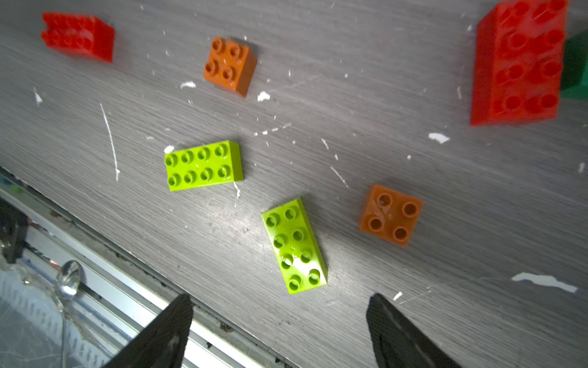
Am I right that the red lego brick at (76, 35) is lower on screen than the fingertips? no
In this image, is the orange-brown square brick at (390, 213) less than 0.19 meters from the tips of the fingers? yes
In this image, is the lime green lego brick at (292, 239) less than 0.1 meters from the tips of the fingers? yes
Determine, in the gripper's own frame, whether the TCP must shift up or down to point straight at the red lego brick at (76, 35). up
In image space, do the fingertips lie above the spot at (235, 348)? yes
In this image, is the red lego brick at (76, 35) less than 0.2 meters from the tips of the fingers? no
